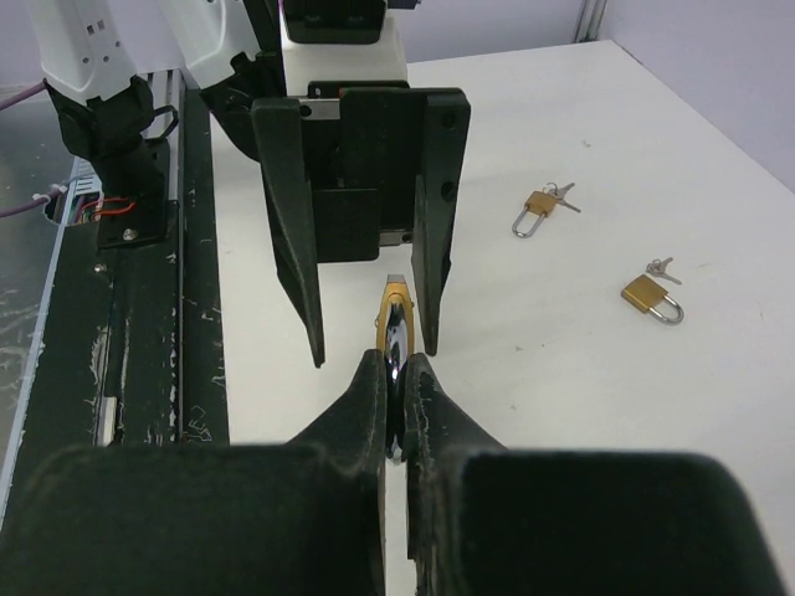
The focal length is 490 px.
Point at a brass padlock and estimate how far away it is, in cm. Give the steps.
Position in the image: (644, 292)
Edges: (631, 283), (680, 321)
Apparent size = √((680 - 631)² + (321 - 283)²) = 62 px
True size ≈ 5.9 cm
Distance from the camera = focal length × true size / apparent size = 490 × 5.9 / 62 = 46.6 cm
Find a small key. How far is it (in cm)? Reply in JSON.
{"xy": [655, 267], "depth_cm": 52.4}
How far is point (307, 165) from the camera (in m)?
0.24
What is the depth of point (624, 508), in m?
0.03
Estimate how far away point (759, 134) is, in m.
0.64
